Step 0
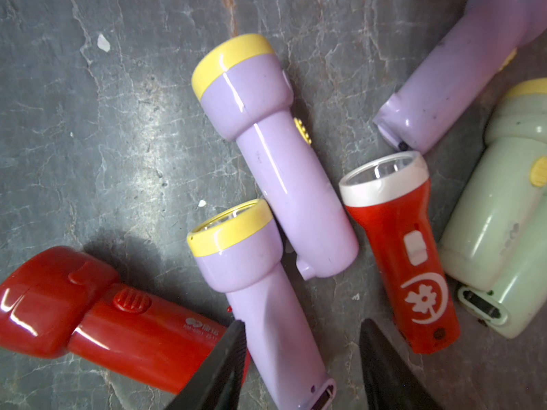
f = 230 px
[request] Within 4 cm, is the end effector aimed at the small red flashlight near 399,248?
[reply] no
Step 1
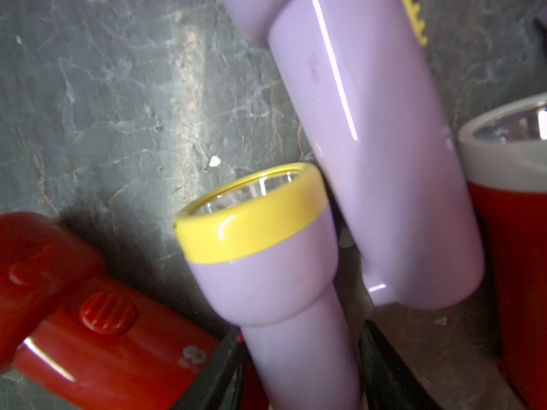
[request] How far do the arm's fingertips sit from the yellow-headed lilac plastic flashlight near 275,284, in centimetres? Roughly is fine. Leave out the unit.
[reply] 5
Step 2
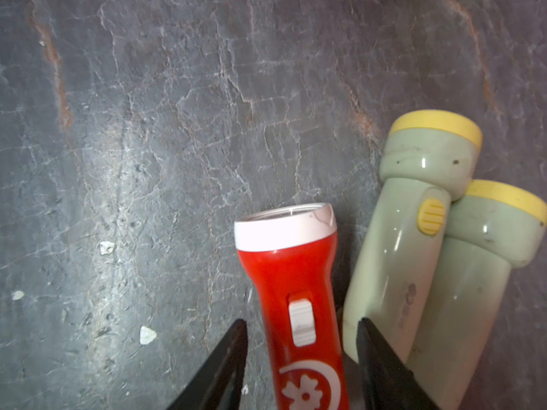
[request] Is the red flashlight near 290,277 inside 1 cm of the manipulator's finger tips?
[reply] no
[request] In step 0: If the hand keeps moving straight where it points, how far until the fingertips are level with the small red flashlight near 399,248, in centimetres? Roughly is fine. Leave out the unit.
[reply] 4
